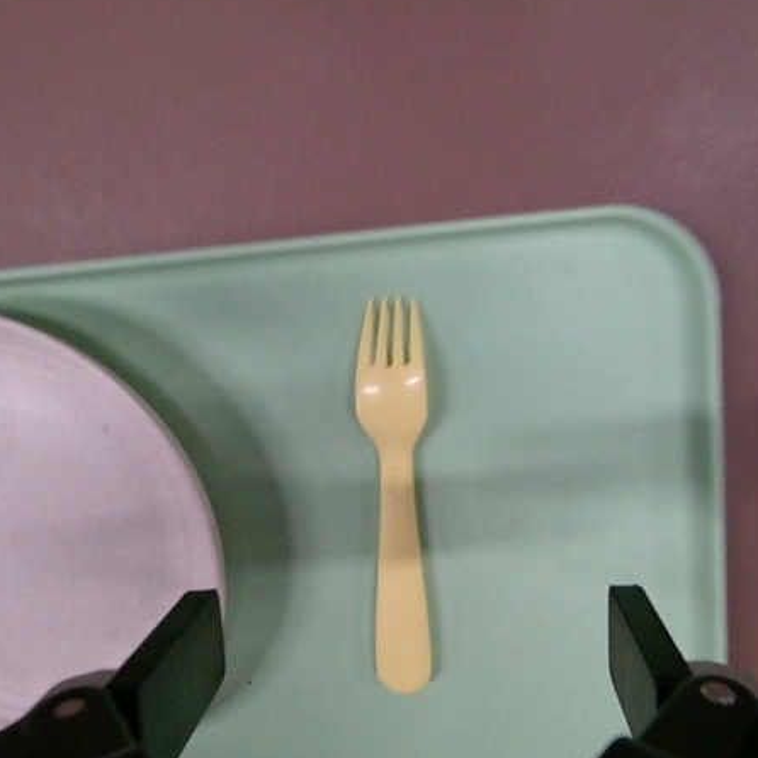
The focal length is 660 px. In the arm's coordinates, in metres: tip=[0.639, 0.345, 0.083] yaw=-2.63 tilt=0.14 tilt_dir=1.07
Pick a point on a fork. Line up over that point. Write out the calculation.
Fork: pixel (396, 490)
Going straight down, the gripper lands at: (453, 478)
Offset right in the picture ≈ -0.020 m
Offset up in the picture ≈ -0.003 m
Picture right, in the arm's axes = (cos(yaw), sin(yaw)) = (cos(-2.63), sin(-2.63)) = (-0.872, -0.490)
Picture up, in the arm's axes = (-sin(yaw), cos(yaw)) = (0.490, -0.872)
Move = offset right × picture right + offset up × picture up = -0.020 × (-0.872, -0.490) + (-0.003) × (0.490, -0.872) = (0.016, 0.012) m
Target = tip + move = (0.639, 0.345) + (0.016, 0.012) = (0.655, 0.357) m
Distance to move = √(0.016² + 0.012²) = 0.02000 m
Lined up to begin with (within 0.02 m)? 0.02000 ≥ 0.02, so no
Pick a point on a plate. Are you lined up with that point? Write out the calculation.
Plate: pixel (48, 490)
Going straight down, the gripper lands at: (453, 478)
Offset right in the picture ≈ -0.160 m
Offset up in the picture ≈ -0.008 m
Picture right, in the arm's axes = (cos(yaw), sin(yaw)) = (cos(-2.63), sin(-2.63)) = (-0.872, -0.490)
Picture up, in the arm's axes = (-sin(yaw), cos(yaw)) = (0.490, -0.872)
Move = offset right × picture right + offset up × picture up = -0.160 × (-0.872, -0.490) + (-0.008) × (0.490, -0.872) = (0.136, 0.085) m
Target = tip + move = (0.639, 0.345) + (0.136, 0.085) = (0.775, 0.430) m
Distance to move = √(0.136² + 0.085²) = 0.160 m
Lined up (within 0.02 m)? 0.160 ≥ 0.02, so no
